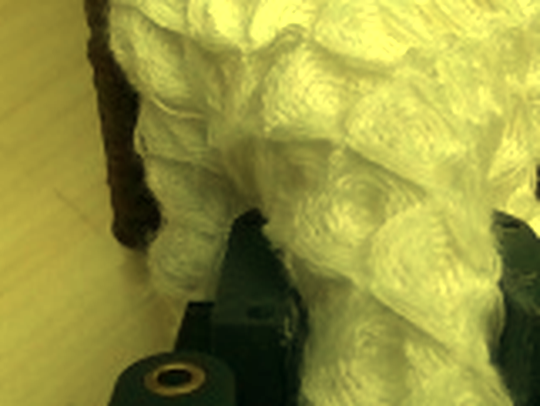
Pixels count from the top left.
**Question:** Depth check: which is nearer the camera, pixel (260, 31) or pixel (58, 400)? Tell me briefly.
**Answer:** The nearer one is pixel (260, 31).

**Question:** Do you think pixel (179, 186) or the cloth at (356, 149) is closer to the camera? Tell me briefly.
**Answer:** It looks like the cloth at (356, 149) is nearer.

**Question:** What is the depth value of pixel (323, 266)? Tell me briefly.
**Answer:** Depth: 7.7 cm.

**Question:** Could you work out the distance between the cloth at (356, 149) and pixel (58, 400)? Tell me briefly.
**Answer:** It's about 12.8 cm.

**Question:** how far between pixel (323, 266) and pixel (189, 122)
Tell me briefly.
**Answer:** ~2.9 cm

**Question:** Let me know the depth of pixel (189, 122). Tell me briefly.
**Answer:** 9.5 cm, roughly.

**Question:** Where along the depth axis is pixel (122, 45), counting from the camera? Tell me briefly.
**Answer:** It's about 9.3 cm away.

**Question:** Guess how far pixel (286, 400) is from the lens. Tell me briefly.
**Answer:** It's 7.7 cm away.

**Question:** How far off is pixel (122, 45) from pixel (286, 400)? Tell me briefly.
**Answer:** Somewhere around 4.8 cm.

